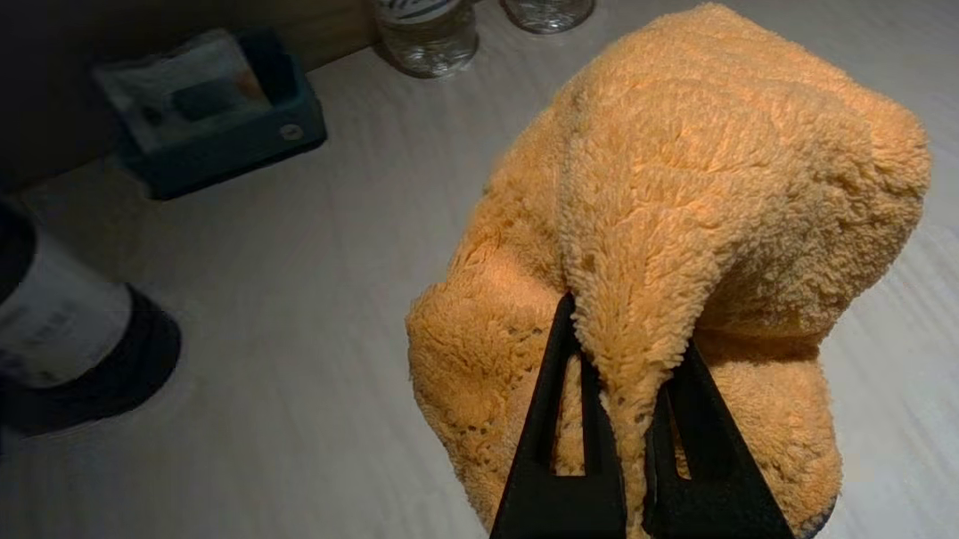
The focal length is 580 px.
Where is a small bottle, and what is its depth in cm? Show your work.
Location: (428, 27)
Opposite edges: (382, 37), (477, 37)
Size in pixels = 477 - 382 = 95 px
True size: about 6.3 cm
Depth = focal length * true size / size in pixels = 580 * 6.3 / 95 = 38.5 cm
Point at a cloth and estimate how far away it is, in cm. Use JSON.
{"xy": [705, 191], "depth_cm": 9.5}
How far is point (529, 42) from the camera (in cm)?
40.3
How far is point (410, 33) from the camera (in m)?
0.371
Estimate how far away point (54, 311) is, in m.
0.245
